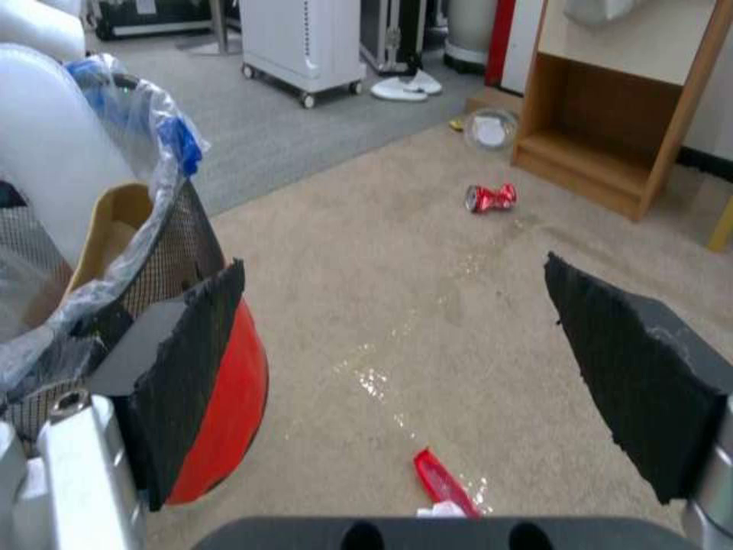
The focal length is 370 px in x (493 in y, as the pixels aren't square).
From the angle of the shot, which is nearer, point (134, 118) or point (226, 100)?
point (134, 118)

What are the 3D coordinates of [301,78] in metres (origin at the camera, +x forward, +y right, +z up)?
(1.557, -0.273, 0.620)

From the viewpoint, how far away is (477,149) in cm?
134.6

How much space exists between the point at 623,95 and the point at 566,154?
270 mm

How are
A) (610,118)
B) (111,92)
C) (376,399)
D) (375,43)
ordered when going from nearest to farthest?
1. (111,92)
2. (376,399)
3. (610,118)
4. (375,43)

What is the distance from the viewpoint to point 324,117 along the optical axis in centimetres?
152.4

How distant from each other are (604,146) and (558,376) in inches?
33.05

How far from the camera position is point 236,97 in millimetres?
1660

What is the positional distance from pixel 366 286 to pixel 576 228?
0.608 m

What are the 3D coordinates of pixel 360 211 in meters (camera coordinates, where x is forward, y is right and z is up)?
(1.017, -0.018, 0.132)

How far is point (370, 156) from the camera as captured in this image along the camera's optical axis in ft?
4.176

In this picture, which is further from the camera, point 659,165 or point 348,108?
point 348,108

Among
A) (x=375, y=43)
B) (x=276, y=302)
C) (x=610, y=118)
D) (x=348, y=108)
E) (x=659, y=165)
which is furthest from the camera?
(x=375, y=43)

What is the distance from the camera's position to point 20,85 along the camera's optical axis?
283mm

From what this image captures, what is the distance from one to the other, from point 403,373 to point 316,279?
270 mm

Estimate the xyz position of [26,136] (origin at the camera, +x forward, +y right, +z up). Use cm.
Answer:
(29.5, -26.9, 8.3)

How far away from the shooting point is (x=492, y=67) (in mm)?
1888

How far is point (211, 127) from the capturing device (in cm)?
140.2

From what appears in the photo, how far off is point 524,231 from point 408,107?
0.856m

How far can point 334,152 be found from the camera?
4.234 ft

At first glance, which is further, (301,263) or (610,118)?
(610,118)

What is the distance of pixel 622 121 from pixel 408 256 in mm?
893

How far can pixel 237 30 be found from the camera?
103.42 inches
